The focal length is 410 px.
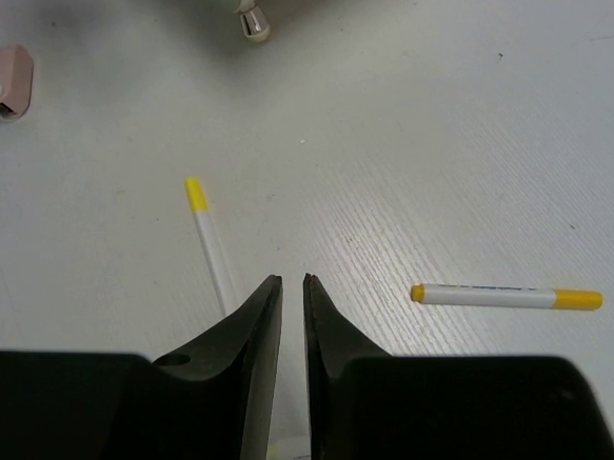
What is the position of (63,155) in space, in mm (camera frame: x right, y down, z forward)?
(-207, -64, 351)

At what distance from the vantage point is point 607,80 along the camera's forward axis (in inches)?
12.85

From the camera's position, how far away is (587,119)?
0.32m

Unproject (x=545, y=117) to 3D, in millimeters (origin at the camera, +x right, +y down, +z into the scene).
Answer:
(186, -88, 321)

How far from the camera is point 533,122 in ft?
1.05

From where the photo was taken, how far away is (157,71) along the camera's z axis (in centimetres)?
36.9

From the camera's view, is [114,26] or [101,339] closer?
[101,339]

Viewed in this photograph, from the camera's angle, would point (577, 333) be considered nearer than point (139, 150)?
Yes

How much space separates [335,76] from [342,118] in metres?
0.04

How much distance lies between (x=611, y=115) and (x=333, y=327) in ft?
1.11

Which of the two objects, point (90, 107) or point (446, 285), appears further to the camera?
point (90, 107)

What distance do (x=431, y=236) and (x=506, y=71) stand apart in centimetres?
15.8

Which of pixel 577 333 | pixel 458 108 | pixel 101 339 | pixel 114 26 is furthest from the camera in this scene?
pixel 114 26

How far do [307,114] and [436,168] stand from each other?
11.3 centimetres

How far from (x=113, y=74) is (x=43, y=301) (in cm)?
20.6

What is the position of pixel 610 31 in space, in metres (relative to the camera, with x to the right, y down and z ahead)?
(0.251, -0.165, 0.340)

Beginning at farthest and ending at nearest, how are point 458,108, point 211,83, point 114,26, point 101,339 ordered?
point 114,26
point 211,83
point 458,108
point 101,339

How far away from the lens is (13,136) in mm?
363

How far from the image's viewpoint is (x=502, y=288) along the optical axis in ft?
0.92

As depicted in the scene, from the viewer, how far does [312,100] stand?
1.131 ft

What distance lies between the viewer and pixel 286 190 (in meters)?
0.32

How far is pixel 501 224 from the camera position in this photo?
0.30 meters

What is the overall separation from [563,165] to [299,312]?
0.23 meters
